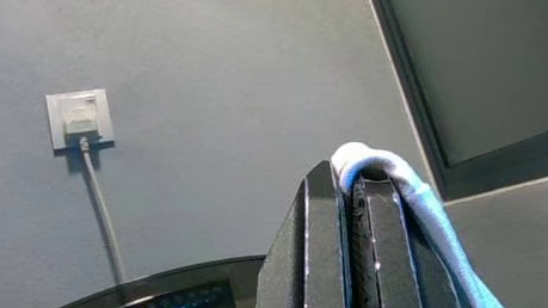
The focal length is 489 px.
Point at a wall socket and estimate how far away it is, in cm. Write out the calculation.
Pixel: (76, 119)
Edges: (75, 91), (82, 138)
Size in the image = √((82 - 75)² + (138 - 91)²) = 48 px
Actual size ≈ 7.2 cm
Distance = focal length · actual size / size in the image = 489 · 7.2 / 48 = 73.4 cm
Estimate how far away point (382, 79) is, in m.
0.999
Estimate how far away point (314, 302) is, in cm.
6.9
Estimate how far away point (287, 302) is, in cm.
7.1
